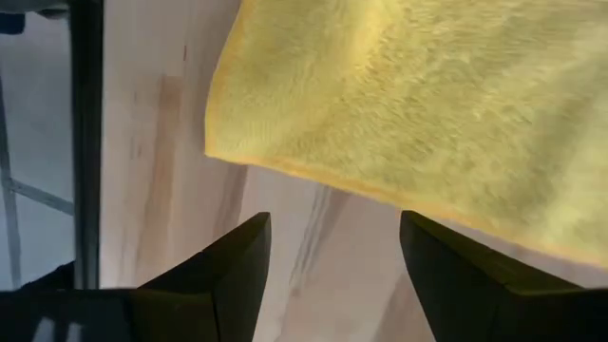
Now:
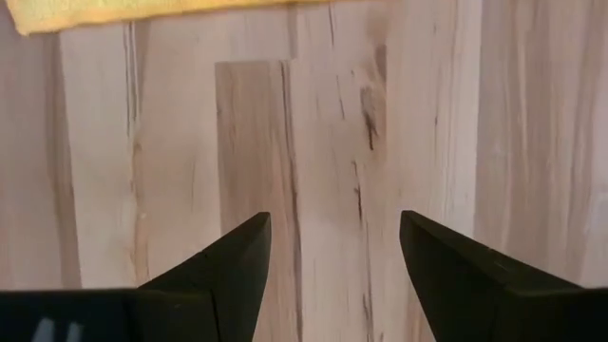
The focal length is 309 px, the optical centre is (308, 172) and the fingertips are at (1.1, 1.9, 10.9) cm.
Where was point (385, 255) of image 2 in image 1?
out of view
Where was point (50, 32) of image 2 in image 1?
[239, 163]
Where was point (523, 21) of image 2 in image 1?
out of view
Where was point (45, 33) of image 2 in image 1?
[233, 162]
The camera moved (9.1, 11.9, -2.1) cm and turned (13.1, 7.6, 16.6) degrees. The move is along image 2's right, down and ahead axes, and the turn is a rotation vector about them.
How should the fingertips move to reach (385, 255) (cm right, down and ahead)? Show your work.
In image 1: out of view, so can't triangulate
Depth: about 16.3 cm
Right of the camera = (x - centre x) * depth / focal length = (385 - 308) * 16.3 / 309 = 4.1 cm
Down from the camera = (y - centre y) * depth / focal length = (255 - 172) * 16.3 / 309 = 4.4 cm
From the fingertips = (right, down, depth) - fingertips = (4.1, 4.4, 16.3) - (1.1, 1.9, 10.9) = (3.0, 2.5, 5.4) cm
Between the fingers? no
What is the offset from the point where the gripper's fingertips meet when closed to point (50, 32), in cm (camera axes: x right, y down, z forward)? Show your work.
In image 1: (239, 163)
Lens distortion: small
Without the rotation = (239, 163) rotated by (-13.1, -7.6, -16.6) degrees = (203, 263)
Parallax in y = 263 - 32 = 231 px
Pixels from centre = 263 - 172 = 91 px
Depth = (focal length * move down - pixels from centre * move ahead) / parallax = (309 * 11.9 - 91 * (-2.1)) / 231 = (3677.1 - (-191.1)) / 231 = 3868.2 / 231 = 16.7 cm
Right of the camera: about -14.1 cm
Down from the camera: about -7.7 cm
From the fingertips = (right, down, depth) - fingertips = (-14.1, -7.7, 16.7) - (1.1, 1.9, 10.9) = (-15.2, -9.6, 5.8) cm
Between the fingers? no
